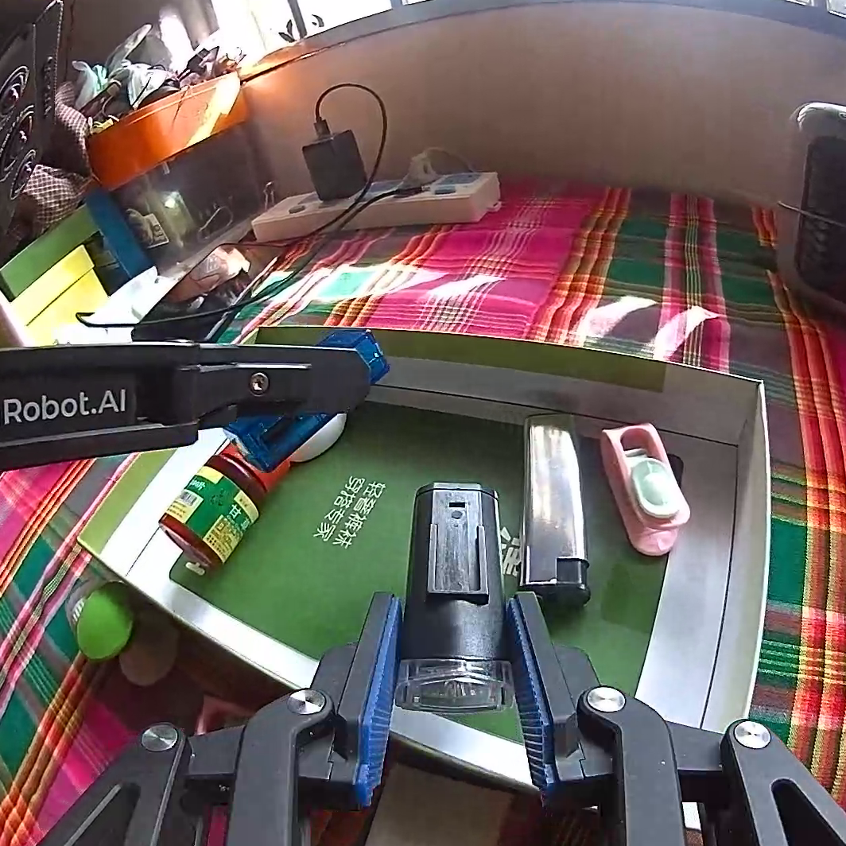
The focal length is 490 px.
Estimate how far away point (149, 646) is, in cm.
16.2
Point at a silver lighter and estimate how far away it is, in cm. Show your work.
Pixel: (555, 500)
Opposite edges: (525, 512), (583, 512)
Apparent size = 583 - 525 = 58 px
Actual size ≈ 2.0 cm
Distance from the camera = focal length × actual size / apparent size = 490 × 2.0 / 58 = 16.9 cm
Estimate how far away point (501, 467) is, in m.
0.191
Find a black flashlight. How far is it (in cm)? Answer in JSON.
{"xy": [455, 564], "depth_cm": 12.0}
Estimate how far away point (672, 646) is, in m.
0.134
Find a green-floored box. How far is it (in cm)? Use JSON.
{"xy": [754, 460], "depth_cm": 14.3}
